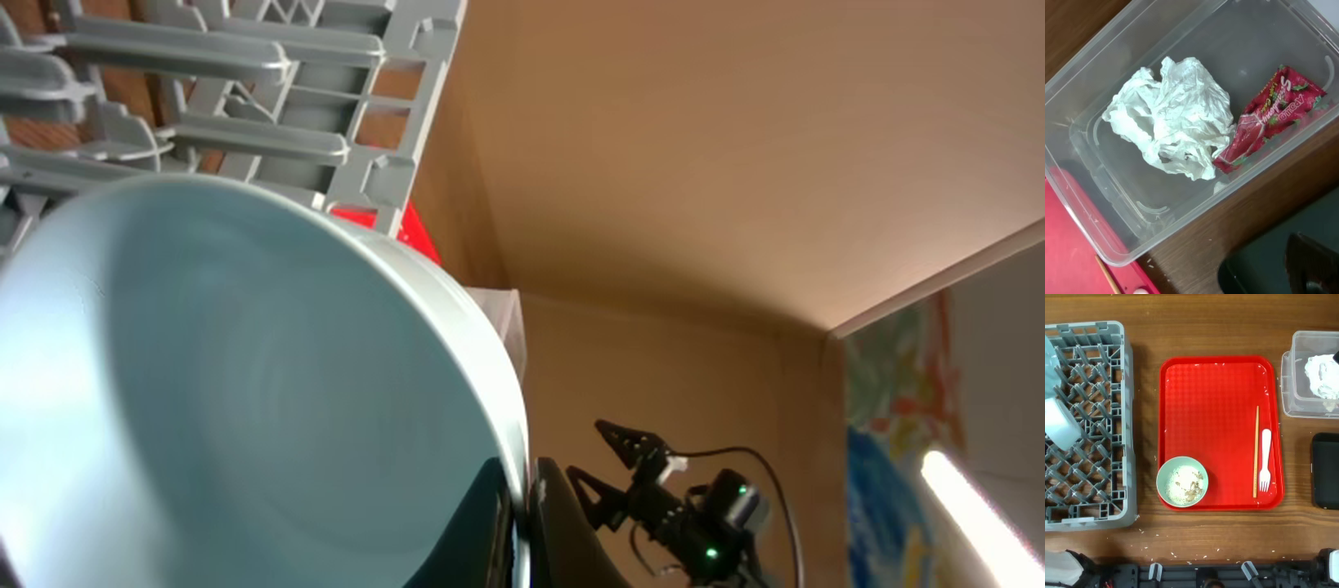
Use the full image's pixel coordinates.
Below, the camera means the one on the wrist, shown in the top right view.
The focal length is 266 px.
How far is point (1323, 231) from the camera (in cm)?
28.0
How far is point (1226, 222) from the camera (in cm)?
31.1
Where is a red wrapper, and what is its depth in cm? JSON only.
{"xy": [1269, 114], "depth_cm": 28.7}
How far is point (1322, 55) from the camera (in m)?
0.288
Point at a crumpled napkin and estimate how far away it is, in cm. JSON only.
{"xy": [1171, 118], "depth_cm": 29.1}
